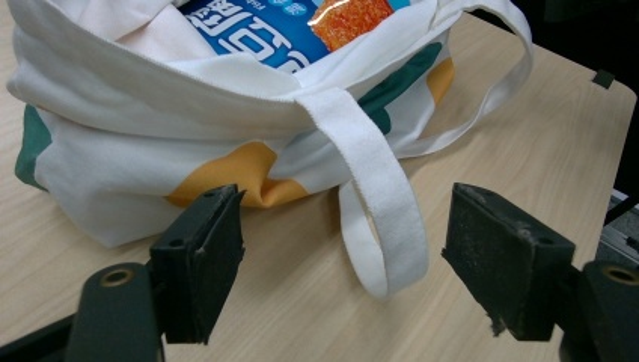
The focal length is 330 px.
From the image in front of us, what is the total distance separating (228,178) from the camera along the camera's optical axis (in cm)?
15.0

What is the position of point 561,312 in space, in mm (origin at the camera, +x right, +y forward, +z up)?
(50, 67, -27)

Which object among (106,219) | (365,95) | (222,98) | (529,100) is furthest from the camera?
(529,100)

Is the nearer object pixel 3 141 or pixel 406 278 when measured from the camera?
pixel 406 278

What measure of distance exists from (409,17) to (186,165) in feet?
0.625

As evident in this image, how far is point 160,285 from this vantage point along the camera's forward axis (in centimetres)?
6.8

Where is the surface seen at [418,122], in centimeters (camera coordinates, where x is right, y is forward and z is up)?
(7.3, 24.2, 4.3)

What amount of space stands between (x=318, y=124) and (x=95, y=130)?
104mm

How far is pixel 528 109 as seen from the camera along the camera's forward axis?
1.169 ft

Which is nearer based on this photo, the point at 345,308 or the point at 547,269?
the point at 547,269

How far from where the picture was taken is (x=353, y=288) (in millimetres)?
196

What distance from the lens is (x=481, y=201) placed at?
0.086 meters

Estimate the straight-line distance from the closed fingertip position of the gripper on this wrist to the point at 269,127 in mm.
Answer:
64

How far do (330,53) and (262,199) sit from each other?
0.127 meters

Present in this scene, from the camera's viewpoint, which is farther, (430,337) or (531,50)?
(531,50)

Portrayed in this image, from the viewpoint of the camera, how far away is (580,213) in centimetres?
26.8

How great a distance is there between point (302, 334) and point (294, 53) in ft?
0.568

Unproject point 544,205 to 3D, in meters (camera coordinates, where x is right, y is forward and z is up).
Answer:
(0.185, 0.267, -0.020)

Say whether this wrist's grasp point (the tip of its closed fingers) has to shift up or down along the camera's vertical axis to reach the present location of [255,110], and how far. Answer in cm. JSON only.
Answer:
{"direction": "up", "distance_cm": 3.8}

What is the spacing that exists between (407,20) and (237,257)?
0.216 metres

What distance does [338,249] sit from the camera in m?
0.211

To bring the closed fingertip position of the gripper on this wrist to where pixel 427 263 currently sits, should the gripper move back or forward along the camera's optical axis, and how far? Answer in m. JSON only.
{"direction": "forward", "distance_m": 0.033}

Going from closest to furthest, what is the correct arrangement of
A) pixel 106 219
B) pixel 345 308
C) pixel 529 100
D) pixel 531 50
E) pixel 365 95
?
pixel 106 219
pixel 345 308
pixel 365 95
pixel 531 50
pixel 529 100

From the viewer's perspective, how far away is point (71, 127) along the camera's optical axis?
15.1 centimetres

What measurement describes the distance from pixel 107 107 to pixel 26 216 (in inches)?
4.45

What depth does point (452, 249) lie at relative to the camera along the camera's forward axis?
0.316ft

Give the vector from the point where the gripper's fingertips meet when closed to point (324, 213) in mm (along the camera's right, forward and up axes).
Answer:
(-6, 114, -15)
